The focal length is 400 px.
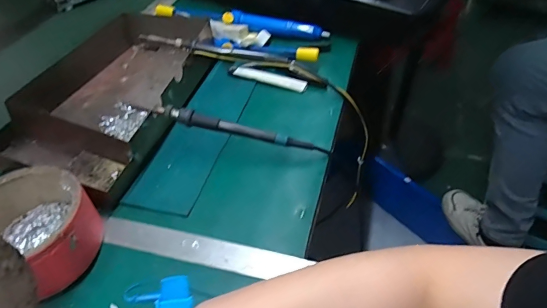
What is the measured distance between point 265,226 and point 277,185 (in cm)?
5.6

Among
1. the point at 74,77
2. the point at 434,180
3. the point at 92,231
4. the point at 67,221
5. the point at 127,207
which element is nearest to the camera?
the point at 67,221

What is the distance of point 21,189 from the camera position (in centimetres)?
42.3

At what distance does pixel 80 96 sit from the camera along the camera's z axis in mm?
580

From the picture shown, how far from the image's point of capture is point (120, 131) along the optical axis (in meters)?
0.522

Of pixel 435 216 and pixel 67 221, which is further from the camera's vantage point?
pixel 435 216

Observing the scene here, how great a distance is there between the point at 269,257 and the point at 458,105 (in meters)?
1.509

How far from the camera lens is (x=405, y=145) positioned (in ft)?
4.808

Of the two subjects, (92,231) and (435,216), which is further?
(435,216)

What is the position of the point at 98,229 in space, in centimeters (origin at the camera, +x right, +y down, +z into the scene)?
(-18.4, 7.9, 41.6)

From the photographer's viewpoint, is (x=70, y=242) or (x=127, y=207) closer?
(x=70, y=242)

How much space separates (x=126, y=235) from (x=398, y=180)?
942 mm

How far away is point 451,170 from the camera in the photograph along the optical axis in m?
1.424

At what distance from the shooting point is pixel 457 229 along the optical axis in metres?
1.035

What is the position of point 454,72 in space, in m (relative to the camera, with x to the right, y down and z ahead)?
(0.733, -0.332, 1.604)

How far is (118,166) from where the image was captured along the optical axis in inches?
18.23

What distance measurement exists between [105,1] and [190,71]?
17.12 inches

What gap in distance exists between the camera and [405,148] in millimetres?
1470

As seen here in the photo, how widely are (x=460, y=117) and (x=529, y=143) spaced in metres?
0.939

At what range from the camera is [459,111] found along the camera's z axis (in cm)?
165.4

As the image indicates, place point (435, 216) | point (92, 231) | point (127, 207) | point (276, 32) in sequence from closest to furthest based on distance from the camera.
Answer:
point (92, 231)
point (127, 207)
point (276, 32)
point (435, 216)

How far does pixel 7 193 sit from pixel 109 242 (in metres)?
0.118

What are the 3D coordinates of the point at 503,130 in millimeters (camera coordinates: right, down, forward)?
(465, -47, 799)
